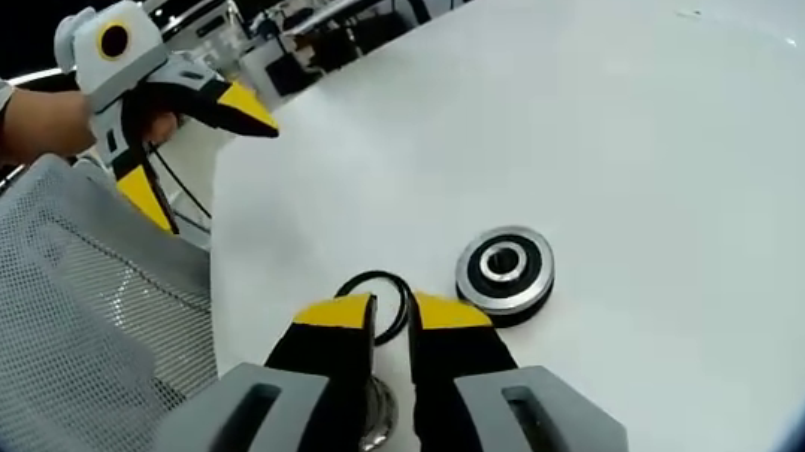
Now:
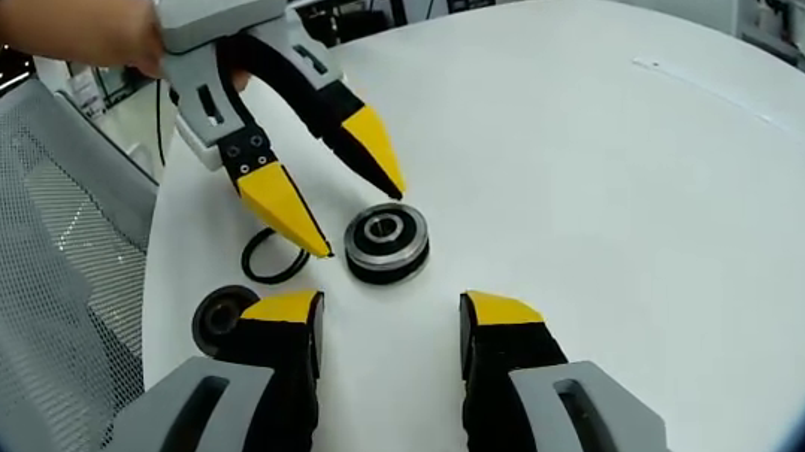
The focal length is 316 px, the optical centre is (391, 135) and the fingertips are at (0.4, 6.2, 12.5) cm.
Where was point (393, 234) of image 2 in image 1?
[516, 270]
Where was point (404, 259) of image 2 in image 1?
[534, 298]
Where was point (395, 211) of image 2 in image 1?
[511, 238]
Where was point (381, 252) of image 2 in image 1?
[504, 295]
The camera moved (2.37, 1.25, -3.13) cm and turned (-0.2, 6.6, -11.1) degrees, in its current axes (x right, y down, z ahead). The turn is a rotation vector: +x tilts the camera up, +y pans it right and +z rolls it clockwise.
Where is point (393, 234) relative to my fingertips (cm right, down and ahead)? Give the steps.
In image 1: (516, 270)
Lens distortion: too large to triangulate
Estimated depth ≈ 14.5 cm
Right of the camera ≈ 0.1 cm
Down from the camera ≈ 4.7 cm
From the fingertips = (right, down, depth) − fingertips = (0.1, 4.7, 14.5) − (0.4, 6.2, 12.5) = (-0.3, -1.5, 2.0) cm
Would closing now pinch that exact spot? no
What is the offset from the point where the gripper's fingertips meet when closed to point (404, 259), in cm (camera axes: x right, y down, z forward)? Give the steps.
In image 1: (534, 298)
Lens distortion: too large to triangulate
Estimated depth ≈ 13.6 cm
Right of the camera ≈ 0.6 cm
Down from the camera ≈ 5.6 cm
From the fingertips = (right, down, depth) − fingertips = (0.6, 5.6, 13.6) − (0.4, 6.2, 12.5) = (0.2, -0.6, 1.1) cm
Would closing now pinch that exact spot? maybe
